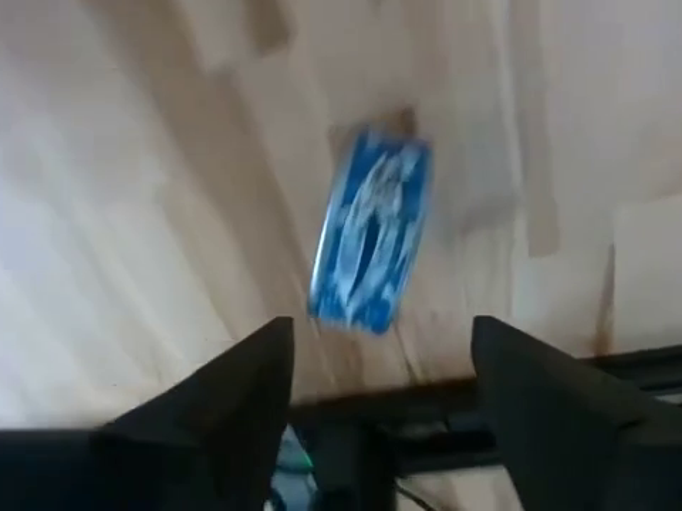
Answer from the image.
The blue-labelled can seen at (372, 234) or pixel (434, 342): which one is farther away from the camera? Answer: pixel (434, 342)
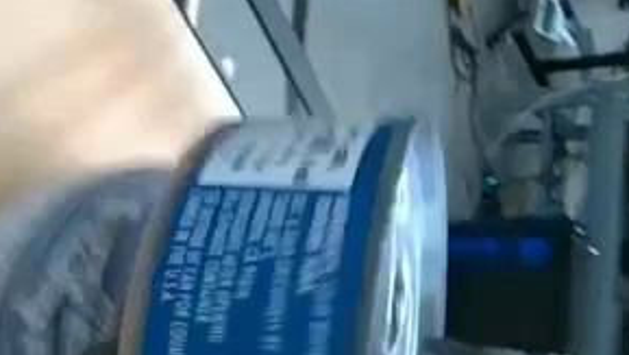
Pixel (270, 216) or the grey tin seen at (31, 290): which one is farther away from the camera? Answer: the grey tin seen at (31, 290)
